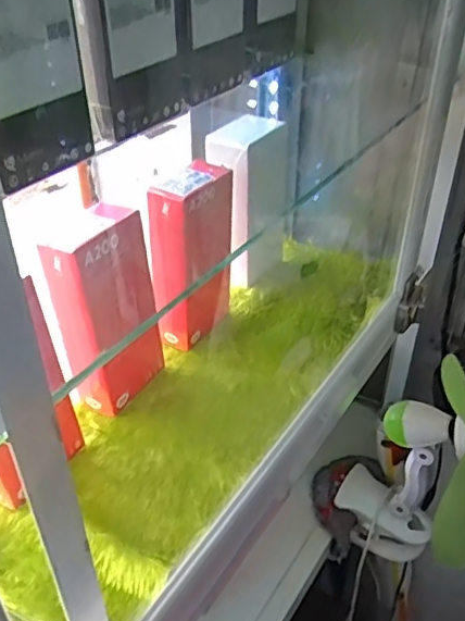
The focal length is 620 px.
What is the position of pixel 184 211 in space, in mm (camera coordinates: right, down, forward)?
(-47, -95, 612)

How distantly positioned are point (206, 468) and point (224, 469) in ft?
0.052

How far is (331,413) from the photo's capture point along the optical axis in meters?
0.784

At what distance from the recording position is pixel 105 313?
0.568m

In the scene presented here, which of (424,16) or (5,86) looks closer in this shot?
(5,86)

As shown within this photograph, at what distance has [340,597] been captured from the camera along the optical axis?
90.8 cm

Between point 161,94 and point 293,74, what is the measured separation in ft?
0.731

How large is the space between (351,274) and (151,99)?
1.134 feet

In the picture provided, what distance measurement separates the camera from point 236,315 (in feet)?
2.458

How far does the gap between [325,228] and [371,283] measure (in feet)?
0.323

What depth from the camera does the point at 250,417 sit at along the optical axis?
61.0 centimetres

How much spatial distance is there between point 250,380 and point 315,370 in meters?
0.074

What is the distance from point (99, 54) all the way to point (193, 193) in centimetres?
15.6

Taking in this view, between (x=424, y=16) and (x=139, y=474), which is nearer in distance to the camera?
(x=139, y=474)

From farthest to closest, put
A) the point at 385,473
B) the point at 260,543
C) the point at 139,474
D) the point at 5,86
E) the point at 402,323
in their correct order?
the point at 385,473, the point at 260,543, the point at 402,323, the point at 139,474, the point at 5,86

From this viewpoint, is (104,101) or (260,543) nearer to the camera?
(104,101)

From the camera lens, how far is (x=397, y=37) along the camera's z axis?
704 mm

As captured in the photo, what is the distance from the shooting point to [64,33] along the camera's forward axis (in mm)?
453

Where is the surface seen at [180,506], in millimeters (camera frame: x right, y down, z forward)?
(-44, 168, 520)

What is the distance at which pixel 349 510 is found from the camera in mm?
819

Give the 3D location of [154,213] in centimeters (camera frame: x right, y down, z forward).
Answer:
(-7.9, -9.7, 63.8)

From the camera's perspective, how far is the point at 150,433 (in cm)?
59.0

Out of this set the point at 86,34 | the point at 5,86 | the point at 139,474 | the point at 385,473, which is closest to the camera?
the point at 5,86
